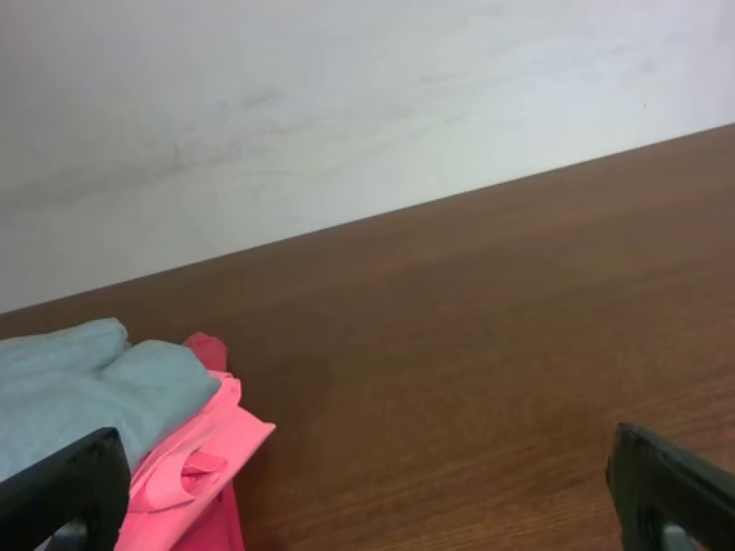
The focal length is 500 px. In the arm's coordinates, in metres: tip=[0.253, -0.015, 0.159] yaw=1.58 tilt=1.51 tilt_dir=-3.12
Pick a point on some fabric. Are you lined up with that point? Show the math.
Fabric: at (39, 389)
Spot straight below the gripper: below the image
Error right in the image ≈ -0.183 m
Error up in the image ≈ 0.119 m
Image right, in the arm's axes = (cos(yaw), sin(yaw)) = (cos(1.58), sin(1.58)) = (-0.009, 1.000)
Image up, in the arm's axes = (-sin(yaw), cos(yaw)) = (-1.000, -0.009)
Move = error right · image right + error up · image up = -0.183 · (-0.009, 1.000) + 0.119 · (-1.000, -0.009) = (-0.117, -0.184) m
Target = tip + move = (0.253, -0.015) + (-0.117, -0.184) = (0.136, -0.199) m
Distance to move = √((-0.117)² + (-0.184)²) = 0.218 m
Lined up (within 0.02 m)? 0.218 ≥ 0.02, so no
